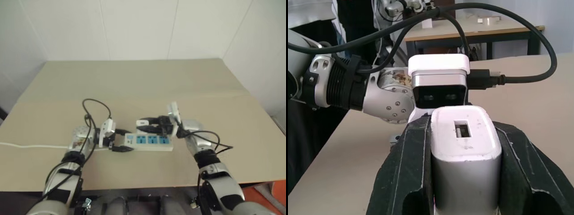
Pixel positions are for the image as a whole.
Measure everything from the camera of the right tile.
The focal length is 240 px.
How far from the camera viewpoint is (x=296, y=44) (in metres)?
0.26

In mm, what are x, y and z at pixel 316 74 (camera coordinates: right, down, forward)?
(-121, -36, 259)

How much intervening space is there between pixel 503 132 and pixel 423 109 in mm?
141

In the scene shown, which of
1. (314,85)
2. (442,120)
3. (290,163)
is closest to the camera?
(442,120)

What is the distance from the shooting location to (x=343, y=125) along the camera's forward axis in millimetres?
382

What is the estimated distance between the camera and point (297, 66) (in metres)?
0.25

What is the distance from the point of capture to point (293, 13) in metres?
0.85

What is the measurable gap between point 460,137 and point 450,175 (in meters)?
0.01

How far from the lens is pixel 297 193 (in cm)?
25.1

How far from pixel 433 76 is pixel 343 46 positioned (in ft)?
0.30

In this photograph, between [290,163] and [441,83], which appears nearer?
[441,83]

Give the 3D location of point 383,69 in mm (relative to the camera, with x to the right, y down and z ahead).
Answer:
(-56, -45, 289)

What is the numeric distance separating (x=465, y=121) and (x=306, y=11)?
3.278ft

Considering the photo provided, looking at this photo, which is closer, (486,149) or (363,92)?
(486,149)

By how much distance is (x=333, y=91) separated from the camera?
0.884 ft

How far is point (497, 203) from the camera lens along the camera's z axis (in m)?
0.08

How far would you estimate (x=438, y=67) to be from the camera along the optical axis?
181 mm

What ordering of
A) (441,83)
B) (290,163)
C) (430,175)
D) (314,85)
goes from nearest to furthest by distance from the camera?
(430,175), (441,83), (314,85), (290,163)

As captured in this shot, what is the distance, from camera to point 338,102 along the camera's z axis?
11.02 inches

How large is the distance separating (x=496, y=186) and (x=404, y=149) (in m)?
0.03

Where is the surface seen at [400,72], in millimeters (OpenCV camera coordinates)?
(-36, -42, 292)

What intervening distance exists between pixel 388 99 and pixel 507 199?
8.70 inches
